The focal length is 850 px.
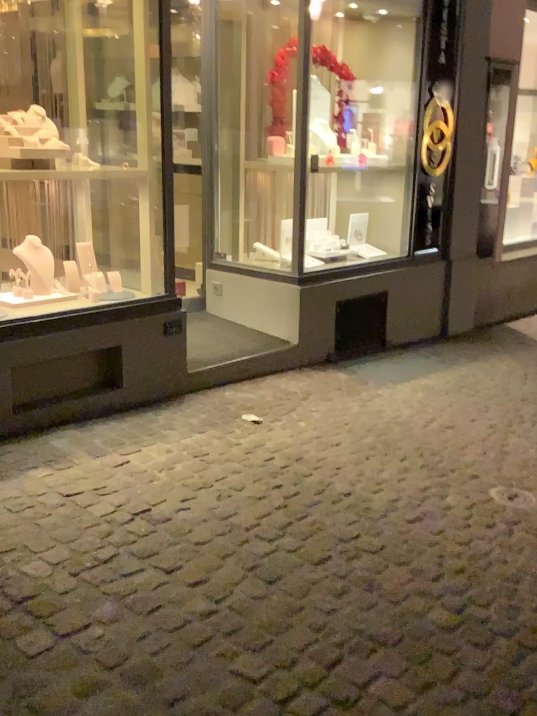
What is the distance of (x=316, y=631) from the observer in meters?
2.47

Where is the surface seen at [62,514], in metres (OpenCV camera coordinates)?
(-0.73, 0.56, 3.09)

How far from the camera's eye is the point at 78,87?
448 cm

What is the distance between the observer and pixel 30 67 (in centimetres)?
435

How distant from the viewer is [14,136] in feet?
13.1

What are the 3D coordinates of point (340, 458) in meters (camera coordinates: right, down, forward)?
(0.33, 0.46, 3.86)

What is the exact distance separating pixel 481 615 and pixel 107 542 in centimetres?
125

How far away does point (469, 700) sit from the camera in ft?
7.28

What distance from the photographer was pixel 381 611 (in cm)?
261

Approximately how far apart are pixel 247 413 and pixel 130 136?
1.53 metres

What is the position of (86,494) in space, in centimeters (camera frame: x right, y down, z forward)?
(-69, 52, 327)

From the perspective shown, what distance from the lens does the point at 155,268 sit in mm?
4409

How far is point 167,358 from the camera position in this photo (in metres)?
4.50

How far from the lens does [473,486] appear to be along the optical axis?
3659mm

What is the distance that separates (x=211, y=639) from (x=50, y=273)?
2.48 metres

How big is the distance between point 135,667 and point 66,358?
2119 mm

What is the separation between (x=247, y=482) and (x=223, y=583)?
841 millimetres
